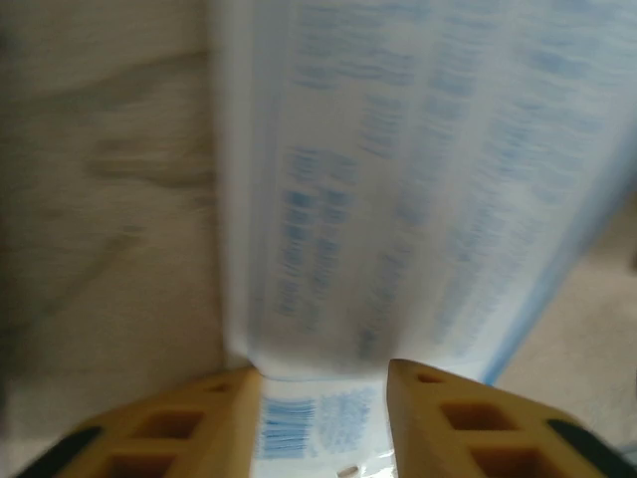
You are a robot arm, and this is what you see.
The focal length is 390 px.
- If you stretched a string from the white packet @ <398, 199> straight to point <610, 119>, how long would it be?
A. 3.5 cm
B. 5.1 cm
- B. 5.1 cm
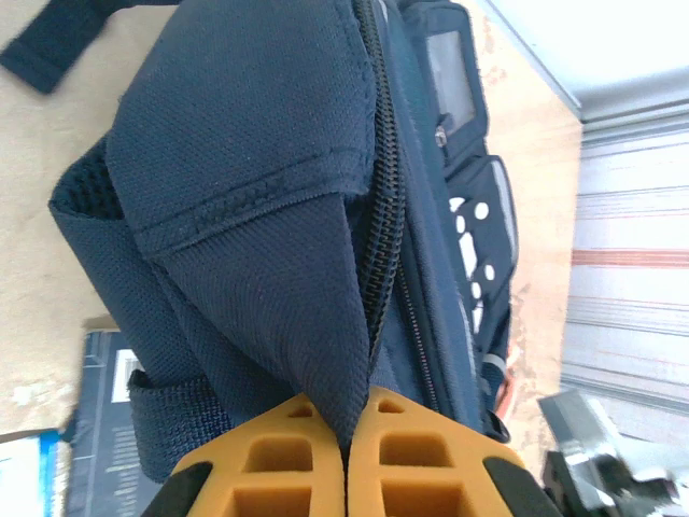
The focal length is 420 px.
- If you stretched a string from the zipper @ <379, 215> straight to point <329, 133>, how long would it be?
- 1.8 cm
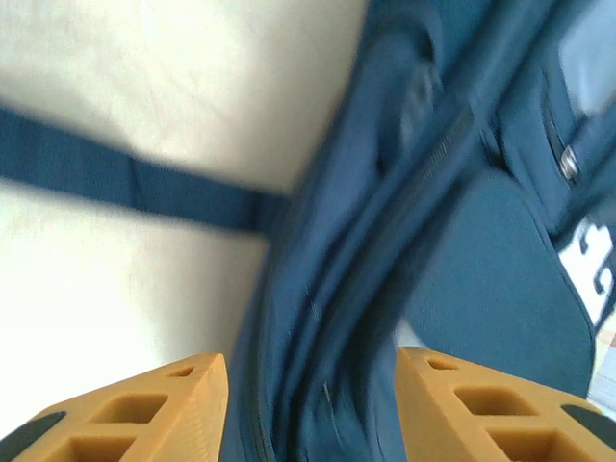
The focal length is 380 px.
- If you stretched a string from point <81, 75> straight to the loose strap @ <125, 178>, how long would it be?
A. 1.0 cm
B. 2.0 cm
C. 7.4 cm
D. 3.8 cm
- D. 3.8 cm
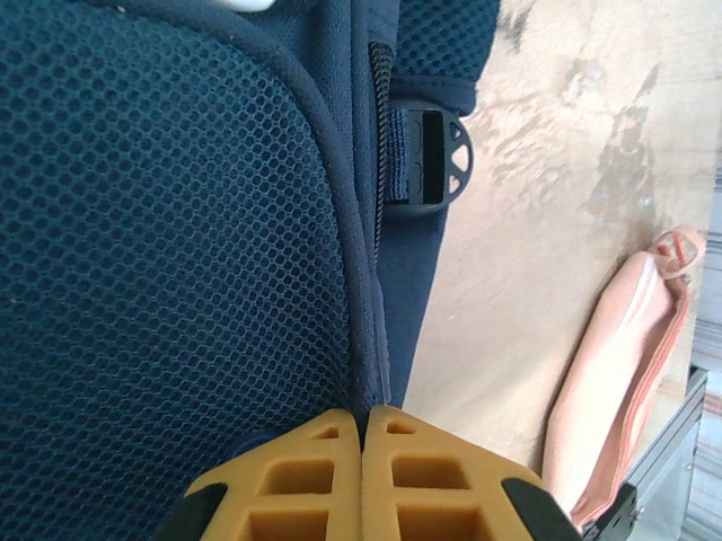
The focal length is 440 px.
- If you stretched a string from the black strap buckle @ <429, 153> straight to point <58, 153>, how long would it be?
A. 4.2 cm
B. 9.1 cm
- B. 9.1 cm
